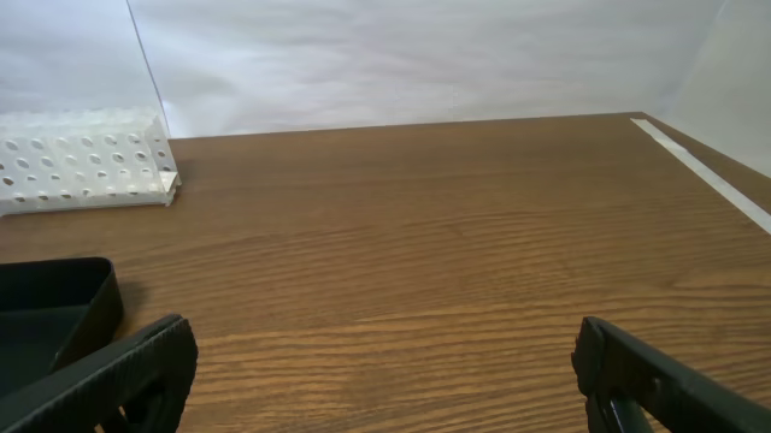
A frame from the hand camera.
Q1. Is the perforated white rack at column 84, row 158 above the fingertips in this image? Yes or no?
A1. Yes.

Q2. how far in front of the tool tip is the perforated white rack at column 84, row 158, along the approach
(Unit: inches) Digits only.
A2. 11.9

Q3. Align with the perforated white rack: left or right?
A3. left

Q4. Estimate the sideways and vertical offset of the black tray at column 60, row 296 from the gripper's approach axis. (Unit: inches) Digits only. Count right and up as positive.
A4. -10.3, -5.0

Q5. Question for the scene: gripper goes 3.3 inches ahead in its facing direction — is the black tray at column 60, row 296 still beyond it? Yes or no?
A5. Yes.

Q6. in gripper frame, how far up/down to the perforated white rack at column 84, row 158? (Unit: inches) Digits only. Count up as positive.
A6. -2.3

